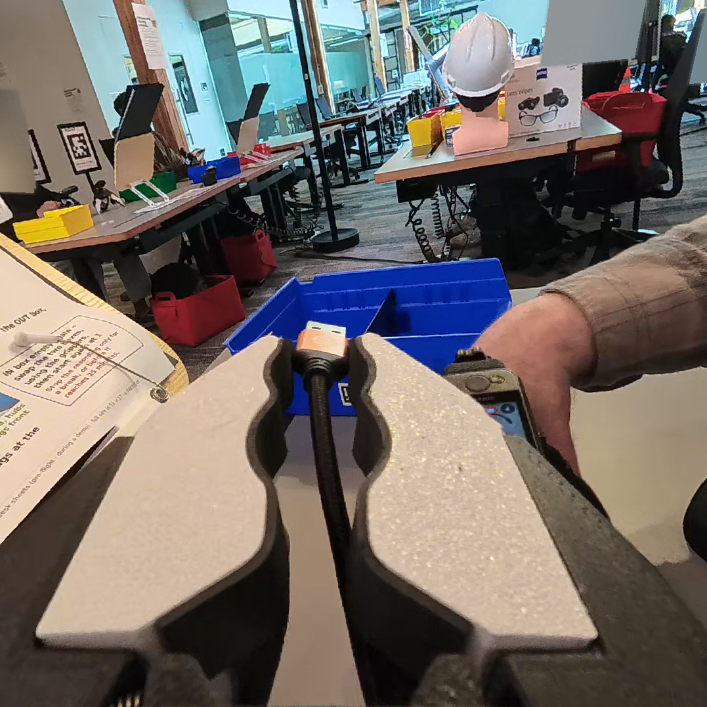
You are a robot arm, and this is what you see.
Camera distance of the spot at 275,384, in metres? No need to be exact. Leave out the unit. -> 0.11
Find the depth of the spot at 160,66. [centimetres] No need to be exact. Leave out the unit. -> 431
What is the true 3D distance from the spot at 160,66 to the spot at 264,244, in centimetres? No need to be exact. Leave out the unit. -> 192
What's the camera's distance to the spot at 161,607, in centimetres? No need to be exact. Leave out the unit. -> 6
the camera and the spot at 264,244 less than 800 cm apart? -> Yep
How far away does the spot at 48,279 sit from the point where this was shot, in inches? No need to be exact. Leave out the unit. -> 15
